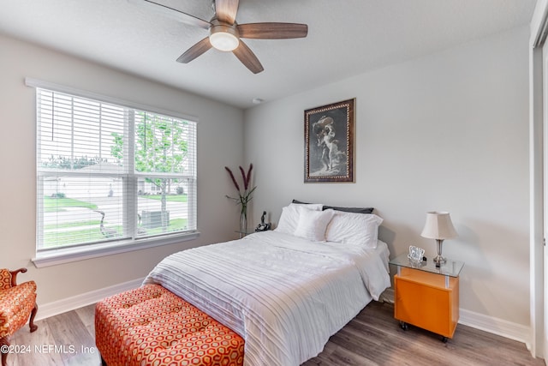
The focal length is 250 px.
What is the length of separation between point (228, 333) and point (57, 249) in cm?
229

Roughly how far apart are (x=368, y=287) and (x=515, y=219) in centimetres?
139

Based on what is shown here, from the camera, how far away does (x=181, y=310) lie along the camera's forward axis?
168 cm

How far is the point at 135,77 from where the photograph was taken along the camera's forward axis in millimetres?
3121

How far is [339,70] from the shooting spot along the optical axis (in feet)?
9.71

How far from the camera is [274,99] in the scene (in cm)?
396

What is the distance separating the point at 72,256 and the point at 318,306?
2602mm

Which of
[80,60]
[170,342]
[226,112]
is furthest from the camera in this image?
[226,112]

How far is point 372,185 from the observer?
9.76 feet

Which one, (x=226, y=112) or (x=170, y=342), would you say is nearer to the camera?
(x=170, y=342)

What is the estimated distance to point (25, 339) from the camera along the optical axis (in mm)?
2092

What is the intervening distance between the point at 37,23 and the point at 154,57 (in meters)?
0.91

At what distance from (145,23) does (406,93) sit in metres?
2.62

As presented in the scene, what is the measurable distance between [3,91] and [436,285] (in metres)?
4.17

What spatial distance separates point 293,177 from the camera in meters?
3.78

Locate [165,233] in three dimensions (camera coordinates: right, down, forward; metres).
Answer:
(-1.49, 0.69, 3.43)

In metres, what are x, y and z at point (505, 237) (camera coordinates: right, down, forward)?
(2.02, 0.47, 2.18)

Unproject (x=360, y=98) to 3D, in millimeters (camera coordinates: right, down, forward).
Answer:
(1058, -1043, 3070)

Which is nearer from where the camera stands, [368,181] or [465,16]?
[465,16]

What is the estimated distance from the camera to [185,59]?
2.22 m

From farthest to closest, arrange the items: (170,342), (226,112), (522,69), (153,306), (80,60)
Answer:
(226,112)
(80,60)
(522,69)
(153,306)
(170,342)

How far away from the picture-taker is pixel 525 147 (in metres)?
2.10

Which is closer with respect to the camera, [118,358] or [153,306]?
[118,358]
